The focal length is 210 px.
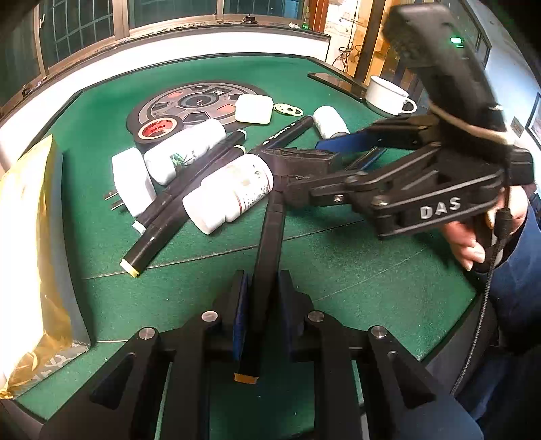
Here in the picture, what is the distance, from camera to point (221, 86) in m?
0.32

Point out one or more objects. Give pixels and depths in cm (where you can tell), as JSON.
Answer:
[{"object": "gold-lined box", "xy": [30, 244]}, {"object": "white charger", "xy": [130, 178], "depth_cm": 12.3}, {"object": "long black marker", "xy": [269, 234], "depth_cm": 13.3}, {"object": "white mug", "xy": [389, 93], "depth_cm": 27.6}]

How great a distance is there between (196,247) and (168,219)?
0.093 feet

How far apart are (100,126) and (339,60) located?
1674mm

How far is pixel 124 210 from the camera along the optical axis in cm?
15.2

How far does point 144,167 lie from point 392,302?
0.21 meters

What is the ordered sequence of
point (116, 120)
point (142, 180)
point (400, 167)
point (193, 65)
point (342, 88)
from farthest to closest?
point (193, 65) → point (342, 88) → point (116, 120) → point (142, 180) → point (400, 167)

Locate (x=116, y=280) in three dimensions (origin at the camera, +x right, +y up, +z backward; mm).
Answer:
(-102, -41, -118)

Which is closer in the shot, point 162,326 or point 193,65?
point 162,326

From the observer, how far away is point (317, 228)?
6.22 inches

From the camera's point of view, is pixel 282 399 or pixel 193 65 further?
pixel 193 65

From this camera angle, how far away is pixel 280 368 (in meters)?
0.10

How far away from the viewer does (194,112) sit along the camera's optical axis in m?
0.25

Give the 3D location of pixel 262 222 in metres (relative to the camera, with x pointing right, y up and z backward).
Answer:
(0.001, 0.000, -0.156)

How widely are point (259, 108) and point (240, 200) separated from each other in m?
0.15

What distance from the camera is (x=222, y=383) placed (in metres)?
0.09

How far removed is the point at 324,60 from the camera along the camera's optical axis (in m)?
1.16

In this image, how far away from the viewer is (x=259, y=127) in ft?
0.77
